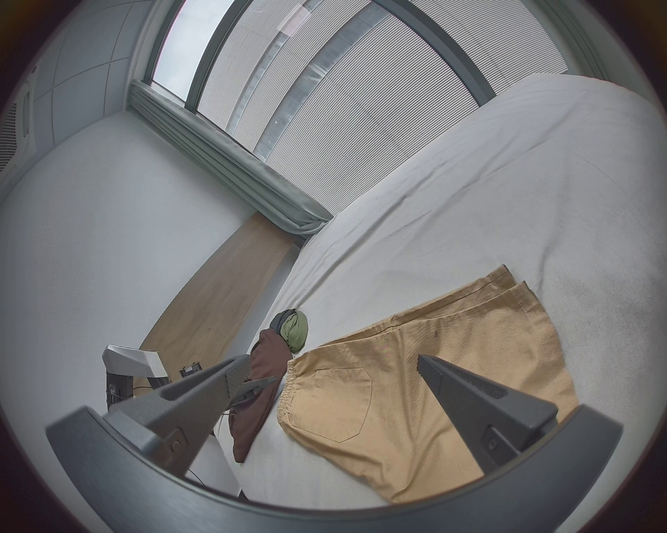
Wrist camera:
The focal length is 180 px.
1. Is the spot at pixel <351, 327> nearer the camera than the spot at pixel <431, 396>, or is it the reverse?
the spot at pixel <431, 396>
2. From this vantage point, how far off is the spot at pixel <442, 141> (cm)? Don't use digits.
sixty-five centimetres
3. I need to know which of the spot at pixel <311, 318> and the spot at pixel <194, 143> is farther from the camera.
the spot at pixel <194, 143>
